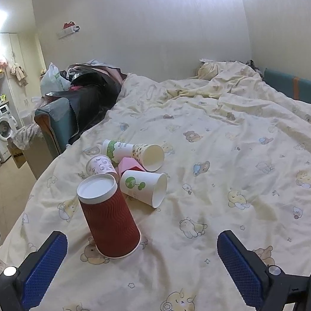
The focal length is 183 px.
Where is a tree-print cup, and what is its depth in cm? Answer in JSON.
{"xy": [145, 188], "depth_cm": 34.6}
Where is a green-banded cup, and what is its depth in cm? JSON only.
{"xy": [120, 151], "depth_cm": 48.7}
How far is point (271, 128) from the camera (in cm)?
54.2
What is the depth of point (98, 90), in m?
1.08
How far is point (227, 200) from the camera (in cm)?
34.7
